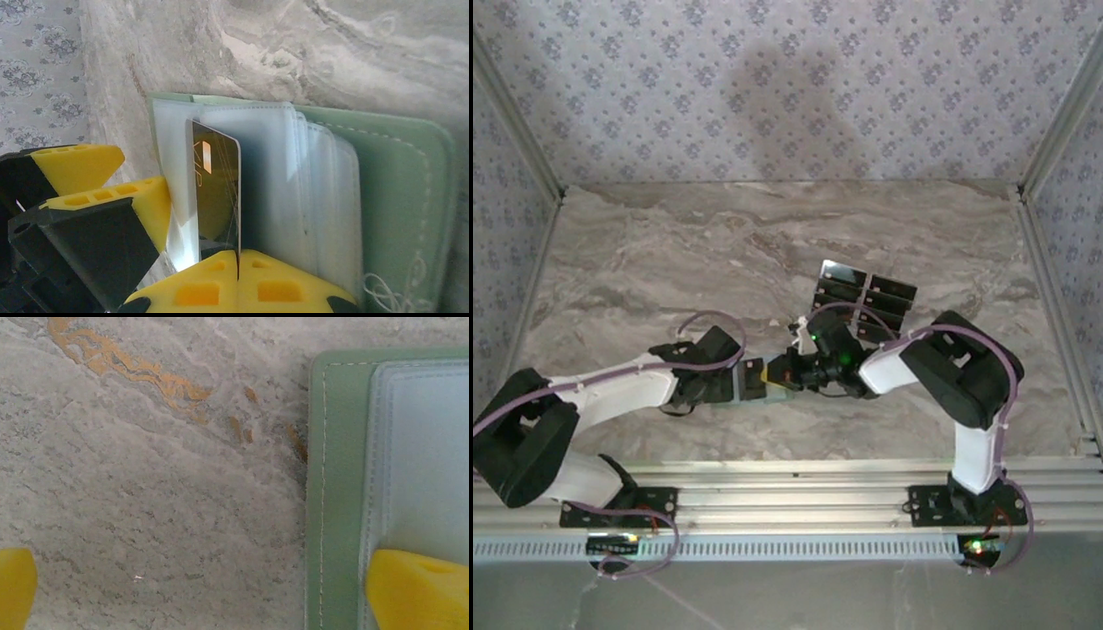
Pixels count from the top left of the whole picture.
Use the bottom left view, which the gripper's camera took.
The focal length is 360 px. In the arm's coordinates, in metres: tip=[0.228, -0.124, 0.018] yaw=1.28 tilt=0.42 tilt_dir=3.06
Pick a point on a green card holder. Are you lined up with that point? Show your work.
Green card holder: at (340, 489)
Spot straight below the gripper: (205, 558)
Error right in the picture ≈ 0.034 m
Error up in the picture ≈ 0.022 m
Picture right, in the arm's axes = (cos(yaw), sin(yaw)) = (cos(1.28), sin(1.28)) = (0.287, 0.958)
Picture up, in the arm's axes = (-sin(yaw), cos(yaw)) = (-0.958, 0.287)
Move = error right × picture right + error up × picture up = 0.034 × (0.287, 0.958) + 0.022 × (-0.958, 0.287) = (-0.011, 0.039) m
New position = tip + move = (0.228, -0.124) + (-0.011, 0.039) = (0.217, -0.085) m
Length of the move = √((-0.011)² + 0.039²) = 0.041 m
Lined up (within 0.02 m)? 0.041 ≥ 0.02, so no
